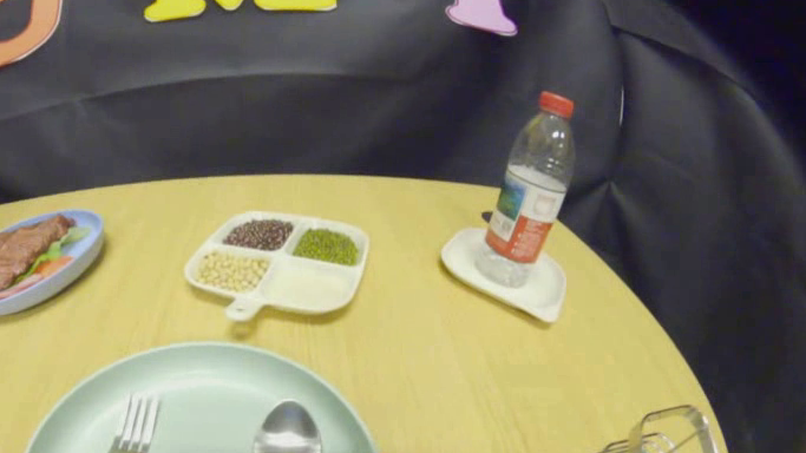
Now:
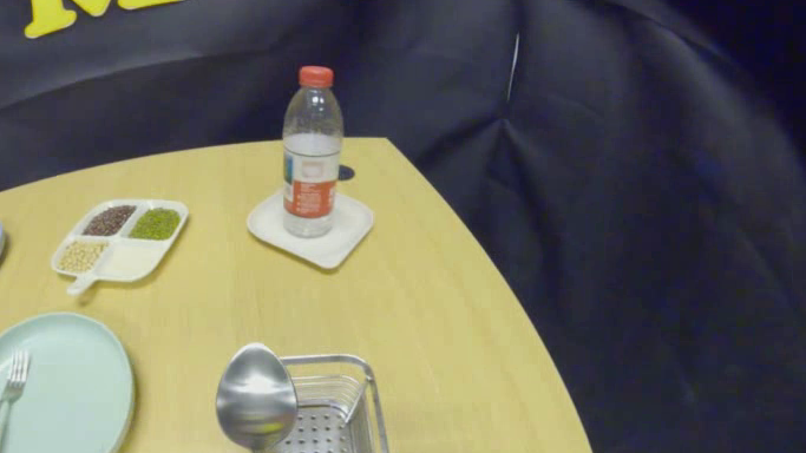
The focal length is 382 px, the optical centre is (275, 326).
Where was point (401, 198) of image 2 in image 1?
[565, 253]
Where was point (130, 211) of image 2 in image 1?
[286, 227]
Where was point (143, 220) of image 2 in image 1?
[308, 239]
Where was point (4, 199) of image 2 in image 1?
[97, 196]
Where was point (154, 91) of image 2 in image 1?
[284, 105]
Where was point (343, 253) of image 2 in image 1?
[555, 307]
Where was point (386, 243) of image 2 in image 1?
[573, 299]
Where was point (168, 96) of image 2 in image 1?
[299, 113]
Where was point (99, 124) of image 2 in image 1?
[217, 133]
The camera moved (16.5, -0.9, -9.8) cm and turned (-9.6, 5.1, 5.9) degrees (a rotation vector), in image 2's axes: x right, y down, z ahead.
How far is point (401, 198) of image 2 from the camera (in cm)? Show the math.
In image 1: (565, 253)
Lens distortion: too large to triangulate
Estimated depth ~ 50.8 cm
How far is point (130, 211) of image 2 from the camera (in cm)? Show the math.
In image 1: (286, 227)
Lens distortion: too large to triangulate
Estimated depth ~ 48.8 cm
